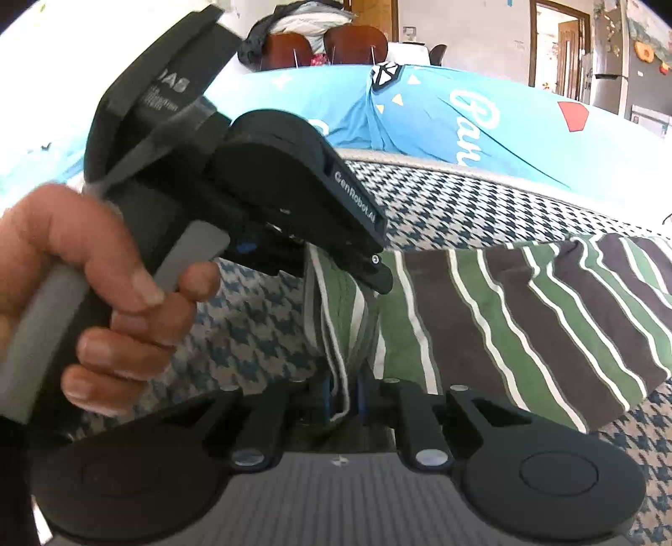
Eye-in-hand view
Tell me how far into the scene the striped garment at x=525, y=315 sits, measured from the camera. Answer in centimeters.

Approximately 20.8 centimeters.

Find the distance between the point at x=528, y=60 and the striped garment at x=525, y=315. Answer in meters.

I'd say 4.225 meters.

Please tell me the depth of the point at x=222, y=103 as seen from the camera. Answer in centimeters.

The point at x=222, y=103 sits about 57.5 centimeters away.

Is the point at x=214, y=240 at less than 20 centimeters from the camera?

yes

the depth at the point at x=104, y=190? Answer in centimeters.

Close to 9.5 centimeters.

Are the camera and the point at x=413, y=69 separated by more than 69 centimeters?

no

